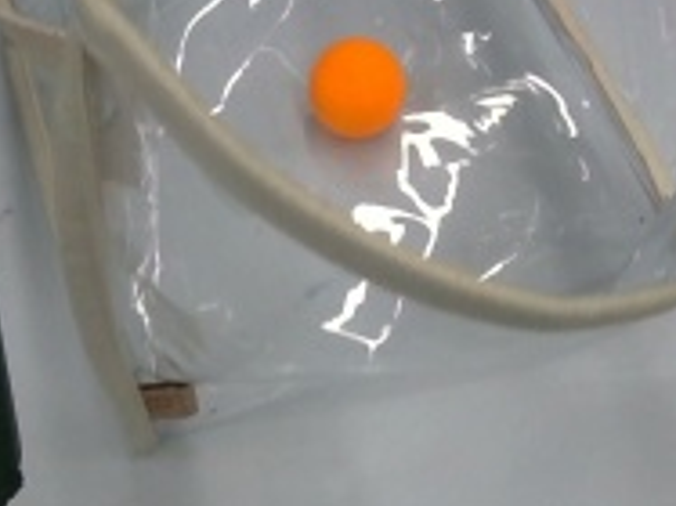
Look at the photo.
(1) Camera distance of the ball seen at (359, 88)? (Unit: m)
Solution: Approximately 0.331 m.
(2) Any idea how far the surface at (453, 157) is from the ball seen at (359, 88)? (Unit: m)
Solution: approx 0.051 m
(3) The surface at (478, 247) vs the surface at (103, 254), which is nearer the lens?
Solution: Should be the surface at (103, 254).
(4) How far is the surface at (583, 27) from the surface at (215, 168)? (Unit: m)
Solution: Approximately 0.297 m.
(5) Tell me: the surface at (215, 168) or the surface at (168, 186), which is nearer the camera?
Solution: the surface at (215, 168)
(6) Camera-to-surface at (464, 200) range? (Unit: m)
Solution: It's 0.338 m away.
